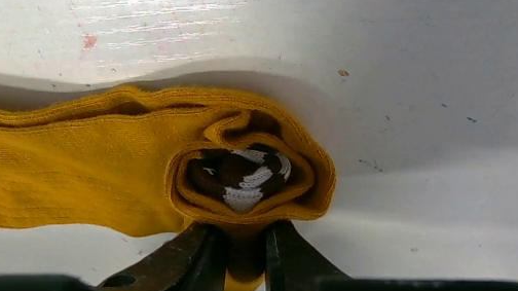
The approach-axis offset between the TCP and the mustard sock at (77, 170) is 0.5 inches.
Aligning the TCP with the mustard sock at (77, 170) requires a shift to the left.
